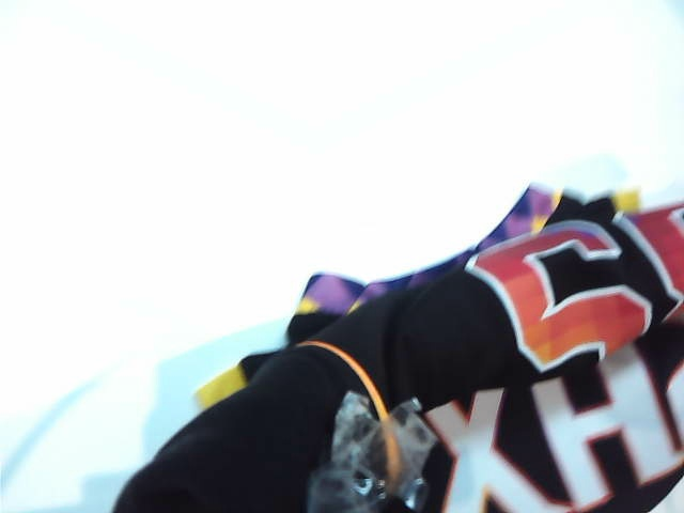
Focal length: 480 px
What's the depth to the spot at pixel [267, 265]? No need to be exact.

Looks like 22 centimetres.

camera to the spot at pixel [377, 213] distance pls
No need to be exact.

26 centimetres, roughly.

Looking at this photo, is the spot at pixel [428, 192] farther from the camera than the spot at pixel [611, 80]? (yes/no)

no

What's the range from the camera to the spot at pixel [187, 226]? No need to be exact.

It's about 21 centimetres away.

